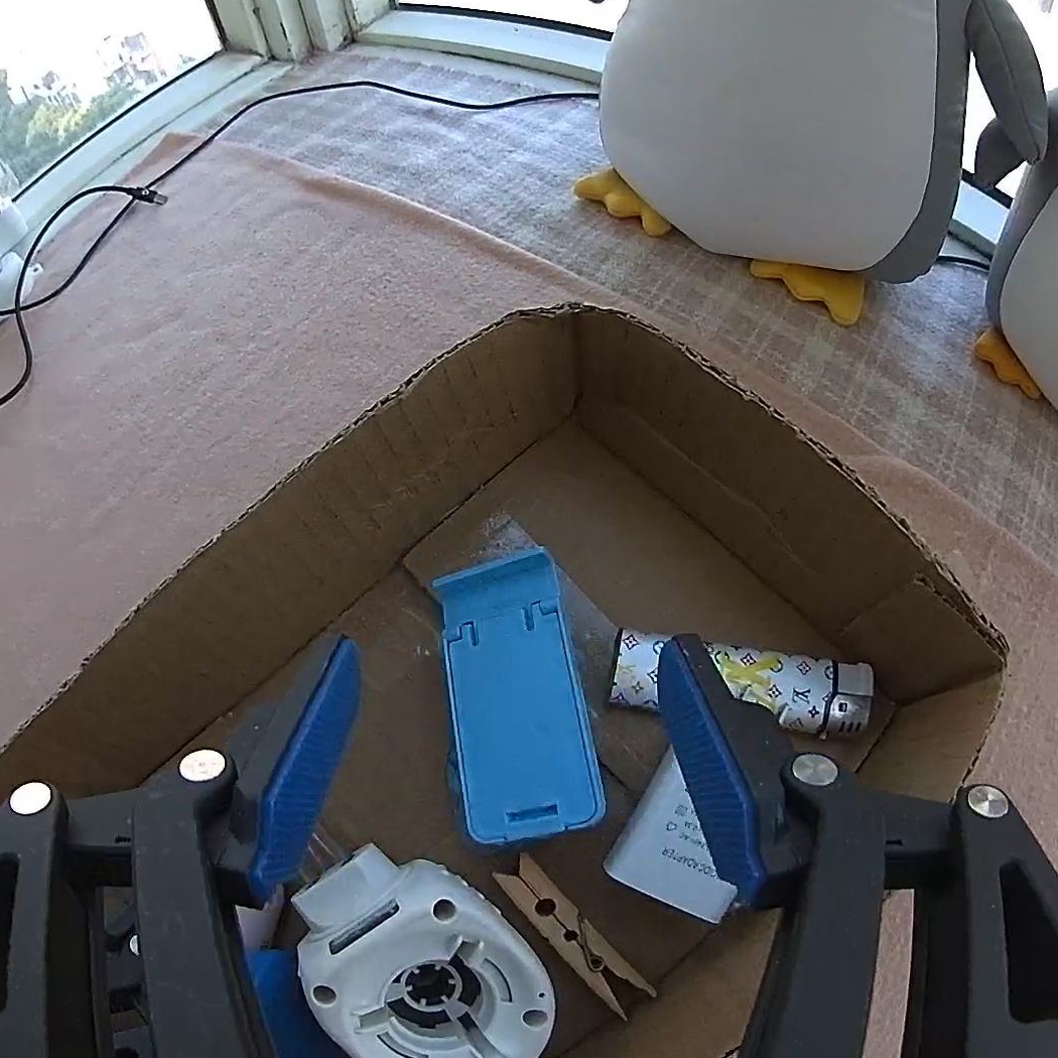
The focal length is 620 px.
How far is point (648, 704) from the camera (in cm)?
16.2
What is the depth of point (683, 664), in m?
0.100
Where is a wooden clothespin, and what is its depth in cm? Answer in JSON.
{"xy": [570, 913], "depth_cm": 14.3}
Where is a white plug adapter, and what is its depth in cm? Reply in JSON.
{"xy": [422, 983], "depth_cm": 10.9}
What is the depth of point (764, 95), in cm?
19.1
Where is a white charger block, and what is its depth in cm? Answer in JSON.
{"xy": [665, 842], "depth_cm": 13.2}
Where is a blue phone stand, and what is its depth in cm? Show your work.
Pixel: (517, 712)
Edge pixels: (450, 710), (581, 685)
Size in pixels = √((581 − 450)² + (710 − 685)²) = 133 px
Real size ≈ 3.7 cm
Distance from the camera = focal length × real size / size in pixels = 620 × 3.7 / 133 = 17.2 cm
